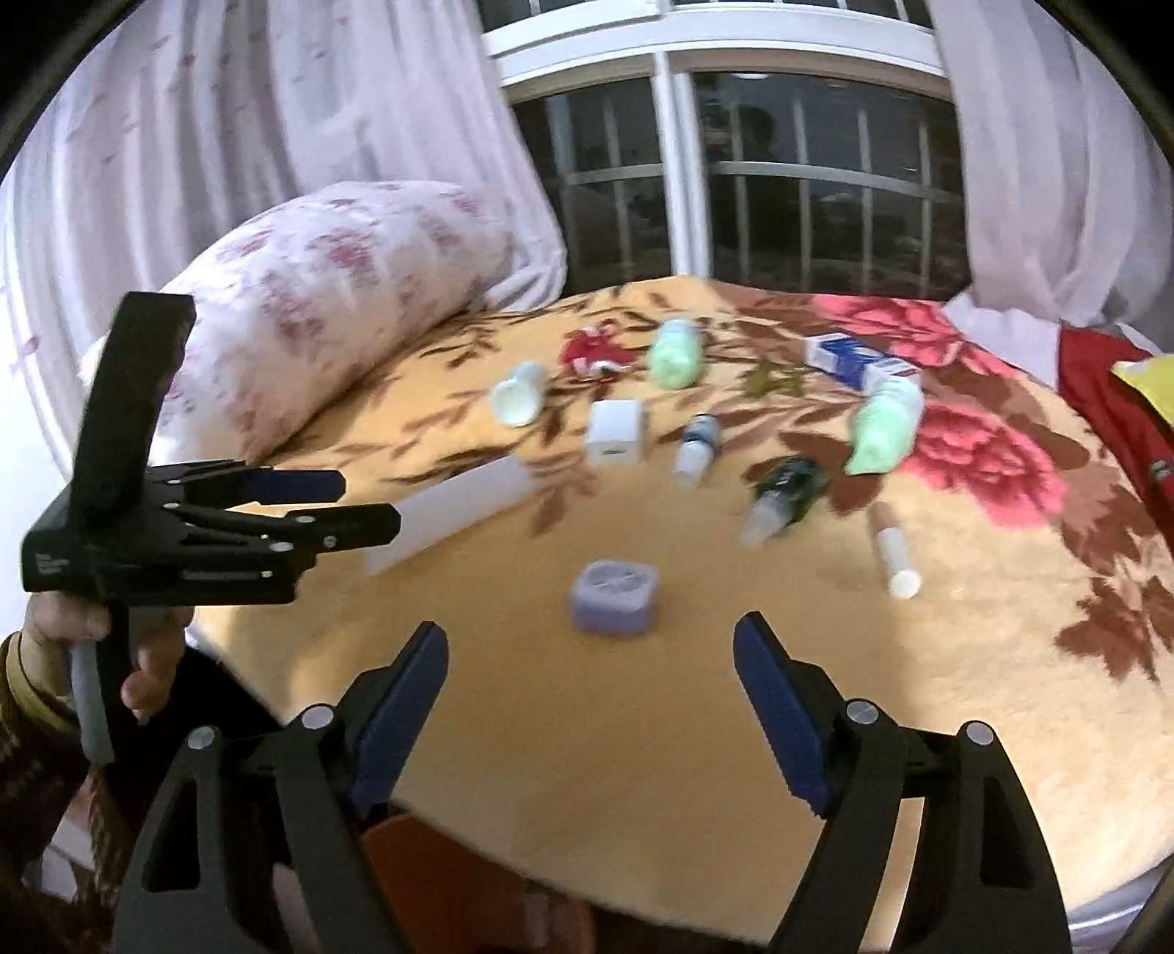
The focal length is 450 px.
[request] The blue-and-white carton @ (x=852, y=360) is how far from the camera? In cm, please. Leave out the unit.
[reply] 35.9
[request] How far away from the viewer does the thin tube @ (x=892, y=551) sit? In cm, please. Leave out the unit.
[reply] 20.0
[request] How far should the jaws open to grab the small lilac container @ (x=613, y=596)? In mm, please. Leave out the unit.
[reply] 34
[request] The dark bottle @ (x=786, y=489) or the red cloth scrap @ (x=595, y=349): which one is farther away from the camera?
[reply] red cloth scrap
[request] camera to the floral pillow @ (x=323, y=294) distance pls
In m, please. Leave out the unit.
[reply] 0.385
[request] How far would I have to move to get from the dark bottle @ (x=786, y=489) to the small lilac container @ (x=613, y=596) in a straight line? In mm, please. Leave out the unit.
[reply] 135
